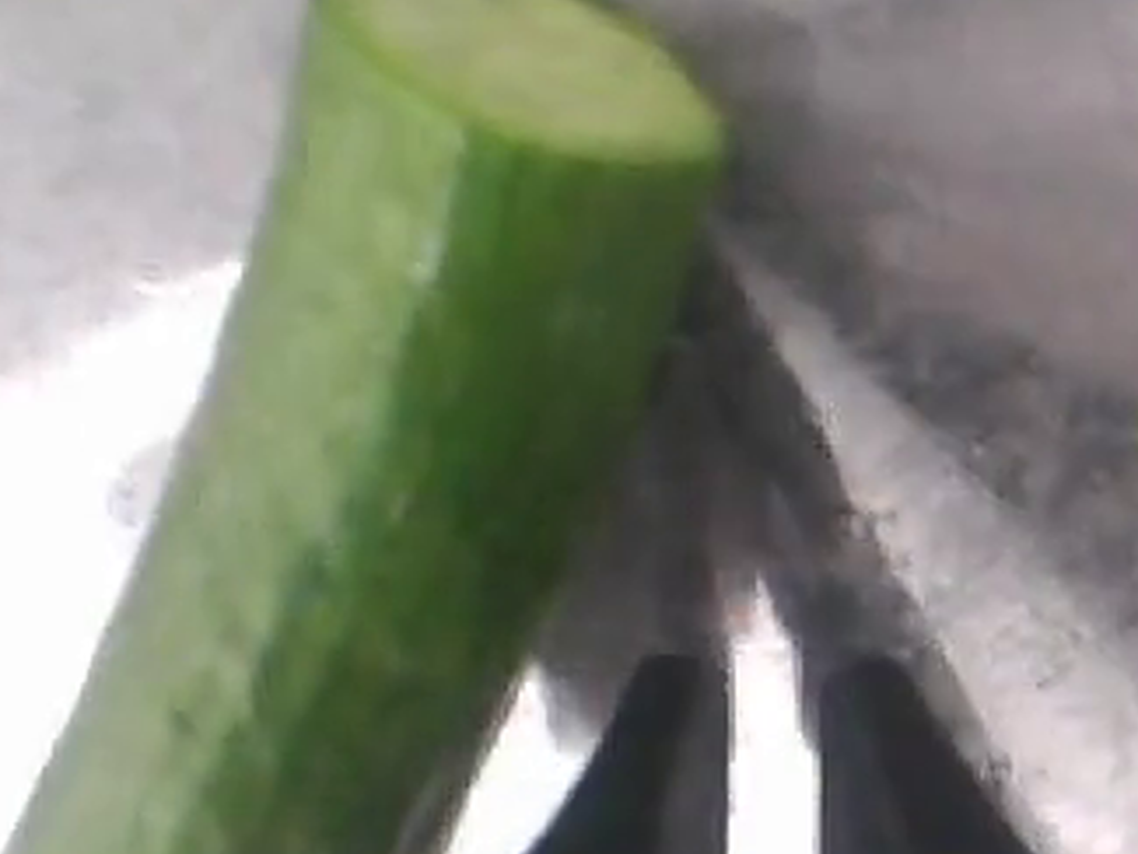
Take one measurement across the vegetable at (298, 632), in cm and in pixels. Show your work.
Real span ≈ 2.2 cm
Edges: (134, 571), (495, 706)
Span in pixels = √((495 - 134)² + (706 - 571)²) = 385 px
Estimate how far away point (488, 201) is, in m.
0.083
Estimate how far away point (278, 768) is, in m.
0.091
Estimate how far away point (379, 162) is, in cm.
8.4
